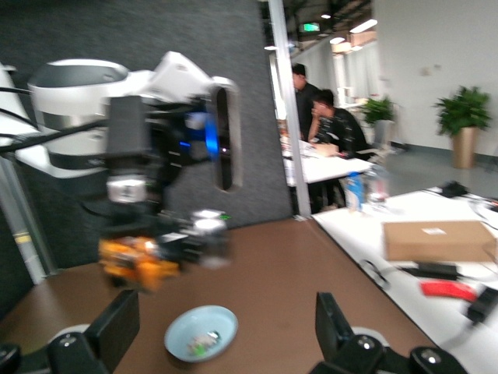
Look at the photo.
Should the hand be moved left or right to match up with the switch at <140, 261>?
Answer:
Left.
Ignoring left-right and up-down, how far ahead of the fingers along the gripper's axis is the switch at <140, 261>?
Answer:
About 0.021 m.
